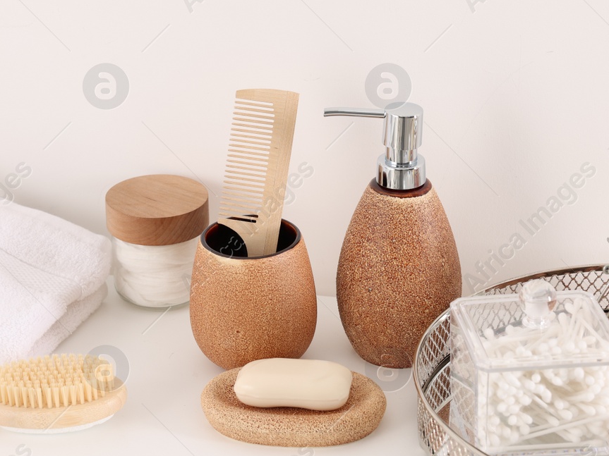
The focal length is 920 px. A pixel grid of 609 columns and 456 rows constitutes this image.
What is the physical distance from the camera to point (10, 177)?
87 centimetres

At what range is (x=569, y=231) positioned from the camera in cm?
79

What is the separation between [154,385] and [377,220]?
217 millimetres

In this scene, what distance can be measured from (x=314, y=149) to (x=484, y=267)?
181mm

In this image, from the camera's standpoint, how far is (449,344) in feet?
2.29

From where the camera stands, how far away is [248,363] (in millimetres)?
698

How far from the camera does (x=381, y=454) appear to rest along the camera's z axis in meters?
0.64

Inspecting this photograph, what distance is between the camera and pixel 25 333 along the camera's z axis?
0.72 meters

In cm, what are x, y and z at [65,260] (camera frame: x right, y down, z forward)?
(-21, 3, 79)

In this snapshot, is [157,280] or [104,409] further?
[157,280]

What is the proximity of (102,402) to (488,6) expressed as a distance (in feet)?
1.38

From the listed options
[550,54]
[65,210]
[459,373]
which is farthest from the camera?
[65,210]

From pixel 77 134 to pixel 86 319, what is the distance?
0.17 m

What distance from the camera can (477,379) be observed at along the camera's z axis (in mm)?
577

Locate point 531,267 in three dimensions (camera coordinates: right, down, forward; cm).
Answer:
(20, 3, 81)

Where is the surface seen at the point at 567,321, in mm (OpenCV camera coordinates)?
(170, 60, 608)

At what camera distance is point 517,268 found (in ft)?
2.67

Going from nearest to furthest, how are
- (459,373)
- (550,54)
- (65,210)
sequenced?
(459,373)
(550,54)
(65,210)

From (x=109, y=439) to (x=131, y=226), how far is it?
19 centimetres

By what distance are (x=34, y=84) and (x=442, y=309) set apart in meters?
0.41

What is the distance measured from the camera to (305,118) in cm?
79
